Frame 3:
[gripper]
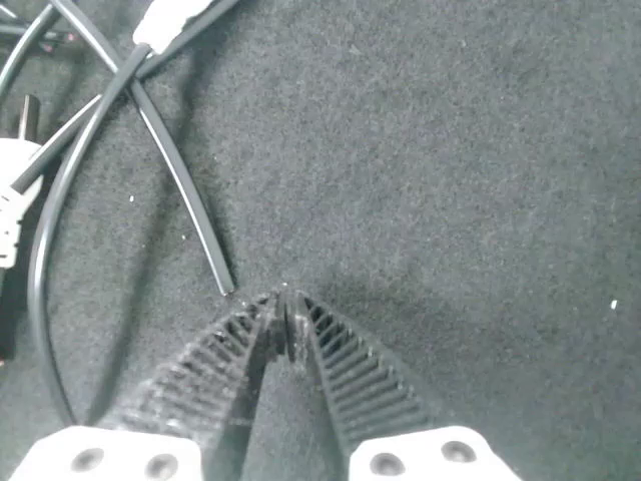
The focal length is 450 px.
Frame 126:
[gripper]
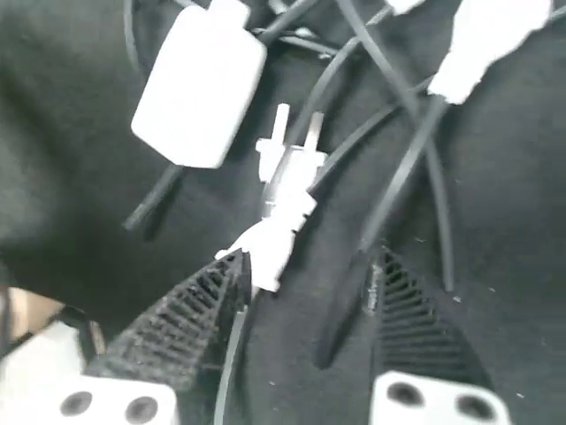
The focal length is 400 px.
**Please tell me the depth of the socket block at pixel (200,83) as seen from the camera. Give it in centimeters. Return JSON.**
{"result_cm": 13.8}

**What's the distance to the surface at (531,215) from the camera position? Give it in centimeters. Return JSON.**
{"result_cm": 14.9}

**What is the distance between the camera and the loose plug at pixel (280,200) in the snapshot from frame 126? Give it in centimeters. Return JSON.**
{"result_cm": 15.5}

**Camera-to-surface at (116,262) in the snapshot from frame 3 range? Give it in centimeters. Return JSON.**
{"result_cm": 14.8}

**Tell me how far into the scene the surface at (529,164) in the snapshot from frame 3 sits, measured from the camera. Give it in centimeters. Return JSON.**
{"result_cm": 14.4}

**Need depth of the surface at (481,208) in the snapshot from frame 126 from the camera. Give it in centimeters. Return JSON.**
{"result_cm": 15.1}

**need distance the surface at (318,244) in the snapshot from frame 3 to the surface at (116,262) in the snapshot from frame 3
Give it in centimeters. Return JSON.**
{"result_cm": 6.6}

